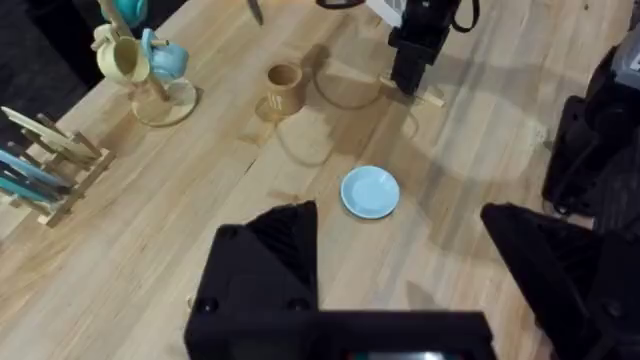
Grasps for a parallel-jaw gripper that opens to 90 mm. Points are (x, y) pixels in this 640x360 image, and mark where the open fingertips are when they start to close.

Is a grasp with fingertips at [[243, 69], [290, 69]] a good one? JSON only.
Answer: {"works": false, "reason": "slips"}

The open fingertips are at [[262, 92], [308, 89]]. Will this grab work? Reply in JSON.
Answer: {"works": true}

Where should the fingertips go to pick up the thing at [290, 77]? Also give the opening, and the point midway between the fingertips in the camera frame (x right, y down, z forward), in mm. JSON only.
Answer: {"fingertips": [[259, 92], [310, 86]], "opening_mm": 78, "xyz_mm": [-49, -145, 560]}

